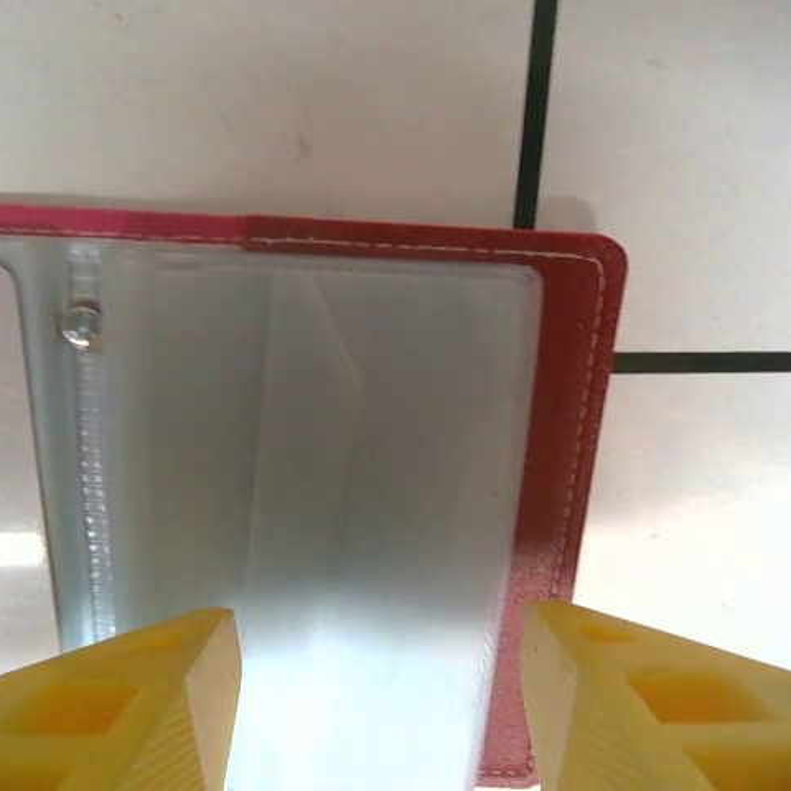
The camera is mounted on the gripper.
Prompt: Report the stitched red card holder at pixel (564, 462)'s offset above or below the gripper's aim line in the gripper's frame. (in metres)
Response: up by 0.015

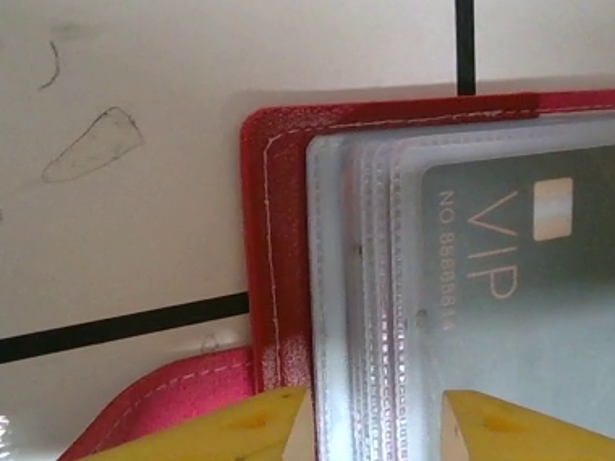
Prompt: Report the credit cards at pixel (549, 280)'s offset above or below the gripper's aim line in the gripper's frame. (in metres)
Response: up by 0.004

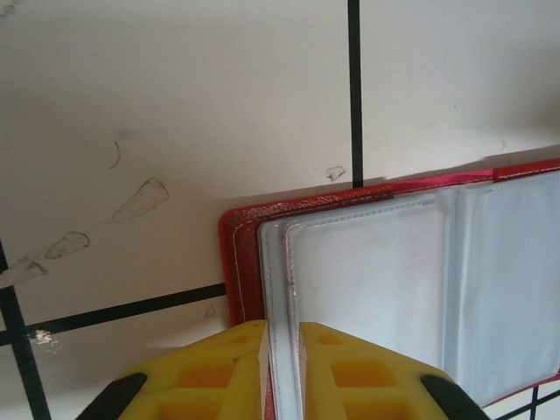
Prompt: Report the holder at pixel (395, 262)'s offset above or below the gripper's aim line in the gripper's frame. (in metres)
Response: up by 0.006

